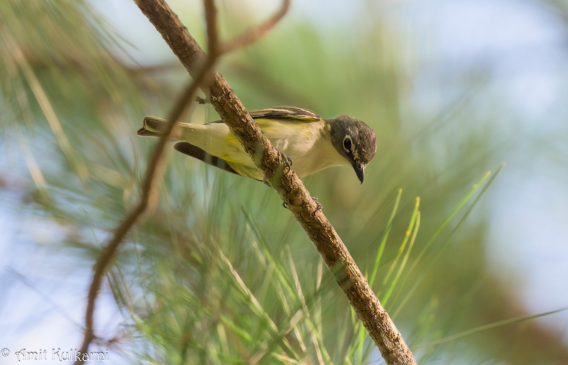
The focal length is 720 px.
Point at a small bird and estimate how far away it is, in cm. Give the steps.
Pixel: (284, 136)
Edge pixels: (137, 133), (376, 143)
Size in pixels = sqrt((376 - 137)^2 + (143 - 133)^2) = 239 px
Physical size ≈ 11.5 cm
Depth = focal length * physical size / size in pixels = 720 * 11.5 / 239 = 34.6 cm
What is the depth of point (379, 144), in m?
0.351
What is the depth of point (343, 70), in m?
0.355
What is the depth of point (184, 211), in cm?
24.2
